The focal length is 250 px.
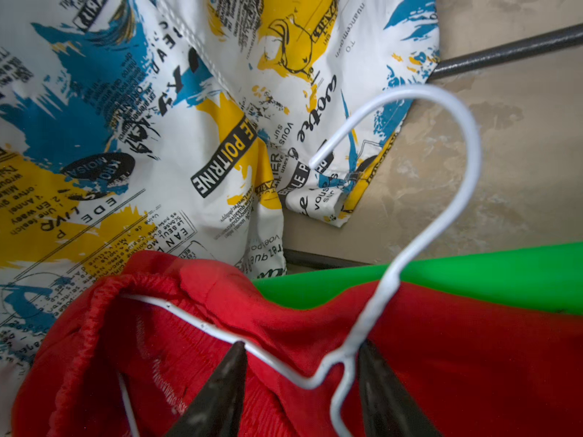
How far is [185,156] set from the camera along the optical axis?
8.19 inches

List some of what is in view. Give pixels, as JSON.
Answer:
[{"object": "white wire hanger", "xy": [456, 212]}]

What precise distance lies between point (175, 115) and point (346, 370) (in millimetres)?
197

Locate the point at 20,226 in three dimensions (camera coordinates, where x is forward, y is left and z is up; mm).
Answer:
(184, 194, -5)

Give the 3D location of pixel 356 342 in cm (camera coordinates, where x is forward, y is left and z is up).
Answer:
(10.1, -2.7, -4.8)

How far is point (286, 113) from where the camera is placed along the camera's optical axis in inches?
10.53

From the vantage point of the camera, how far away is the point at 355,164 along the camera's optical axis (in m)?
0.247

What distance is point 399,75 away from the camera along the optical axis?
0.232m

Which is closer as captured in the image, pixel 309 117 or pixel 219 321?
pixel 219 321

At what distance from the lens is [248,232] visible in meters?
0.247

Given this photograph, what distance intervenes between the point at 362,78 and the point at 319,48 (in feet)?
0.172

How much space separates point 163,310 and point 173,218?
0.320ft

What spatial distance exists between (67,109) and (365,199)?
0.232 m

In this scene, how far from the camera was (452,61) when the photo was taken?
0.221 metres

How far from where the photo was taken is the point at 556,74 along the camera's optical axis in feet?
0.581

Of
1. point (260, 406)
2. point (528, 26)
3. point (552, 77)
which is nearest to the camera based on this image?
point (260, 406)

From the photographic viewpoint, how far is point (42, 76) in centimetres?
15.1

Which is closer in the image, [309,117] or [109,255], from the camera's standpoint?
[109,255]
